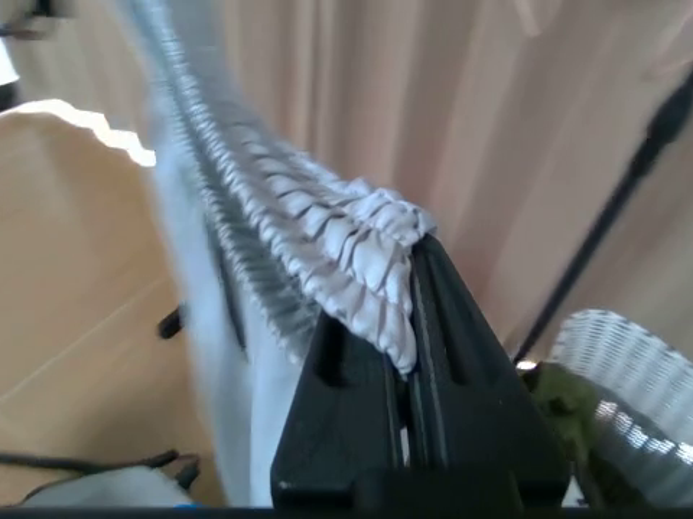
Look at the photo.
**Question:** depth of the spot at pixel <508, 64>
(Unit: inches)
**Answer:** About 29.8 inches from the camera.

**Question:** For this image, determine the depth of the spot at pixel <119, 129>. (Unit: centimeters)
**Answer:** Its depth is about 147.5 centimeters.

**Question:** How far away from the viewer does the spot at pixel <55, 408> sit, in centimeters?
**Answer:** Approximately 107.4 centimeters.

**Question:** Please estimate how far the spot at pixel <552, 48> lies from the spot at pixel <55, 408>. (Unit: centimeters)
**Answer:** Roughly 123.9 centimeters.

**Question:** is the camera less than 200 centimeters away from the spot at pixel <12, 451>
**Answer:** yes

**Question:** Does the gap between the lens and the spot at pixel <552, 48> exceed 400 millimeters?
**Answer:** yes

